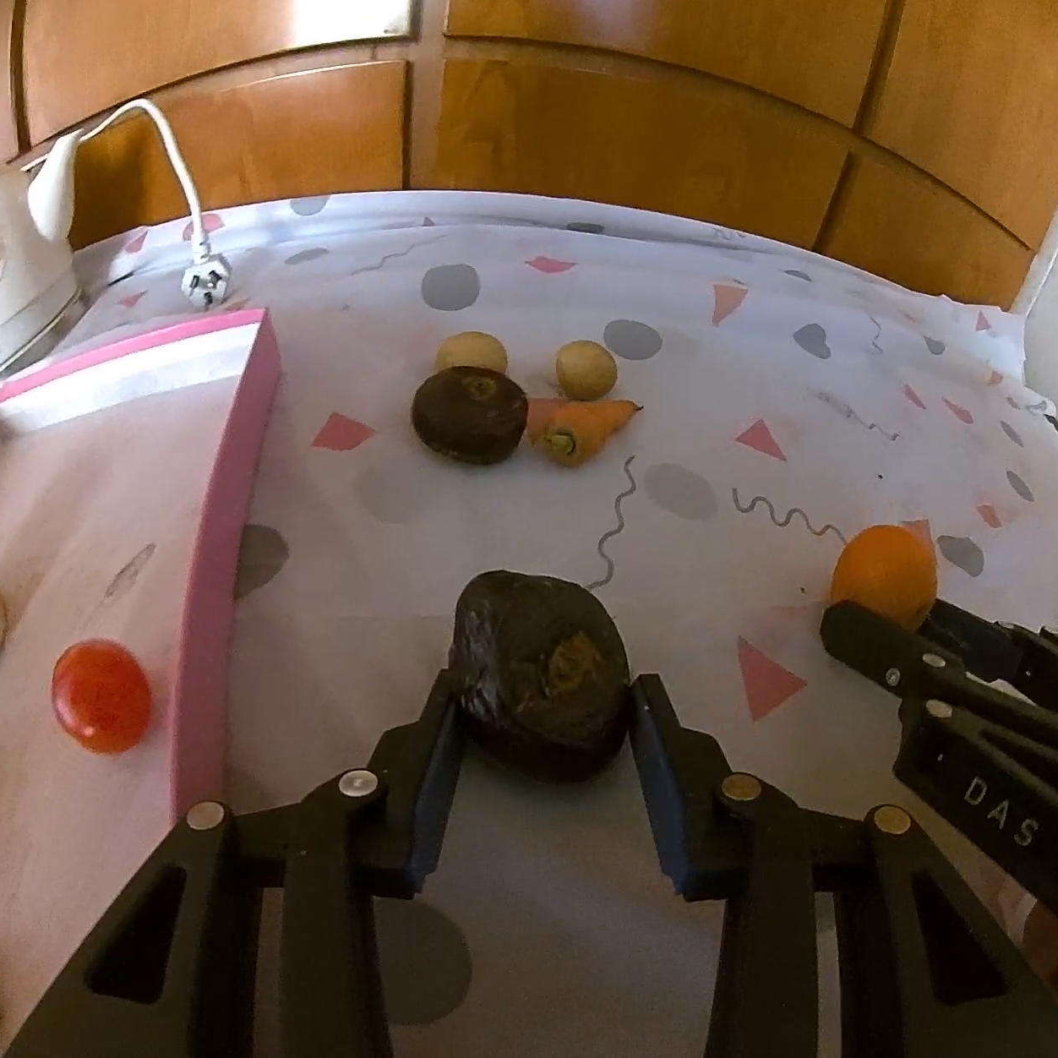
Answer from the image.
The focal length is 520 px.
Q1. What is the camera-relative position of the carrot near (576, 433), in cm, with the axes x right, y up, z backward?
A1. (1.1, 4.1, -18.2)

